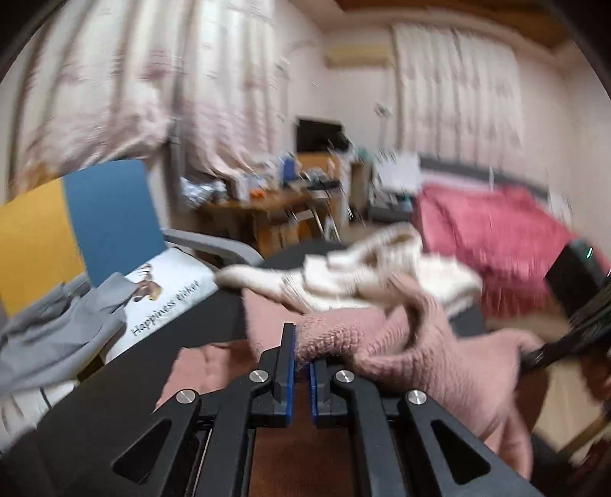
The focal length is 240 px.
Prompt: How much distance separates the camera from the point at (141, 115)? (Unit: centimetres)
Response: about 68.8 centimetres

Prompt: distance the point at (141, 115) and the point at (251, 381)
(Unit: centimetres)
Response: about 114.5 centimetres

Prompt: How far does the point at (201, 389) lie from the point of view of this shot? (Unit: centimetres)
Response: about 23.4 centimetres

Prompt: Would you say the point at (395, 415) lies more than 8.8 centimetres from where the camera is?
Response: no

